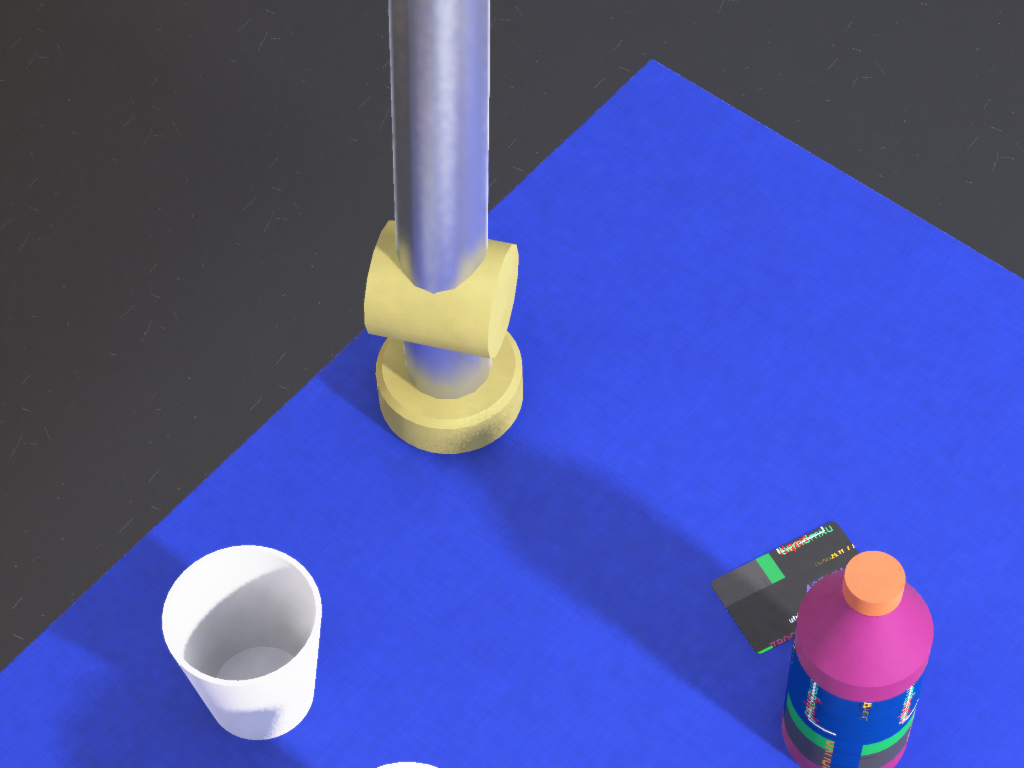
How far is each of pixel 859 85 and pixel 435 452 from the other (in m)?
1.390

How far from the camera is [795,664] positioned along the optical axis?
4.042ft

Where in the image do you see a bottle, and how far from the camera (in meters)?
(856,666), 1.189 meters

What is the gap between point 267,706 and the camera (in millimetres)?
1268

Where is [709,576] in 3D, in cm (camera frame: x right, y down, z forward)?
(11.4, 11.1, 136.5)

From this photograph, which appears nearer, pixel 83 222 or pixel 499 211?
pixel 499 211

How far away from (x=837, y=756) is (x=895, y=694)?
7.2 centimetres

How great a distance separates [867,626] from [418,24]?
1.232ft

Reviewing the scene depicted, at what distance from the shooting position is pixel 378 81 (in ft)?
8.854

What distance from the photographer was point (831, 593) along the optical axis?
3.930 ft

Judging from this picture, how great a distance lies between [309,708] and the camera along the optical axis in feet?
4.343

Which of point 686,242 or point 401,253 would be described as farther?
point 686,242

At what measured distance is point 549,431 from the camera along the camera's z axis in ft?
4.674

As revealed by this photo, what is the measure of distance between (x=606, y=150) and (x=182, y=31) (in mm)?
1308

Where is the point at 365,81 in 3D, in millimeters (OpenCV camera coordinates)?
(-167, -346, 2699)

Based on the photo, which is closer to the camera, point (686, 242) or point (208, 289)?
point (686, 242)

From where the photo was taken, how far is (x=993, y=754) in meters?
1.297

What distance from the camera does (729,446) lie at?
1.415m
